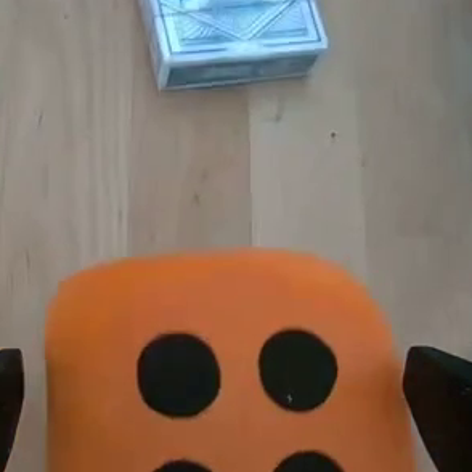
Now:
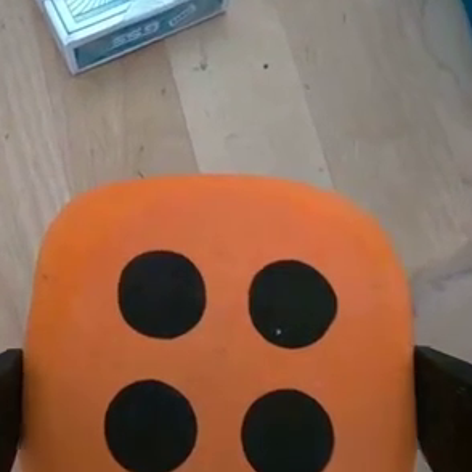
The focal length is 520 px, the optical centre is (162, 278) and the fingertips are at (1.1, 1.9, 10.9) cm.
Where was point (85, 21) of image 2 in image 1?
[188, 47]
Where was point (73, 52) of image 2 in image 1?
[168, 71]
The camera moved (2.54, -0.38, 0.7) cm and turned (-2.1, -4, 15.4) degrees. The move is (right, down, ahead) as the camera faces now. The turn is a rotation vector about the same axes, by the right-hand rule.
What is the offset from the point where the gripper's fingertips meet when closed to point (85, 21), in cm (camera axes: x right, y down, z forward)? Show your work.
Same point in image 1: (188, 47)
Lens distortion: small
With the camera's turn undone = (188, 47) rotated by (2.1, 4, -15.4) degrees = (159, 20)
Parallax in x = 159 - 85 = 74 px
Pixels from centre = 159 - 162 = -3 px
Depth = (focal length * move right - pixels from centre * move ahead) / parallax = (520 * 2.54 - (-3) * 0.7) / 74 = (1320.8 - (-2.1)) / 74 = 1322.9 / 74 = 17.9 cm
Right of the camera = (x - centre x) * depth / focal length = (85 - 162) * 17.9 / 520 = -2.7 cm
Down from the camera = (y - centre y) * depth / focal length = (21 - 278) * 17.9 / 520 = -8.8 cm
From the fingertips = (right, down, depth) - fingertips = (-2.7, -8.8, 17.9) - (1.1, 1.9, 10.9) = (-3.8, -10.7, 7.0) cm
Between the fingers? no
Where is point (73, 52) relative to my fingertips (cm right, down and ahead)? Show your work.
Same point in image 1: (168, 71)
Lens distortion: small
With the camera's turn undone = (168, 71) rotated by (2.1, 4, -15.4) degrees = (146, 50)
Parallax in x = 146 - 73 = 73 px
Pixels from centre = 146 - 162 = -16 px
Depth = (focal length * move right - pixels from centre * move ahead) / parallax = (520 * 2.54 - (-16) * 0.7) / 73 = (1320.8 - (-11.2)) / 73 = 1332 / 73 = 18.2 cm
Right of the camera = (x - centre x) * depth / focal length = (73 - 162) * 18.2 / 520 = -3.1 cm
Down from the camera = (y - centre y) * depth / focal length = (52 - 278) * 18.2 / 520 = -7.9 cm
From the fingertips = (right, down, depth) - fingertips = (-3.1, -7.9, 18.2) - (1.1, 1.9, 10.9) = (-4.2, -9.8, 7.3) cm
Between the fingers? no
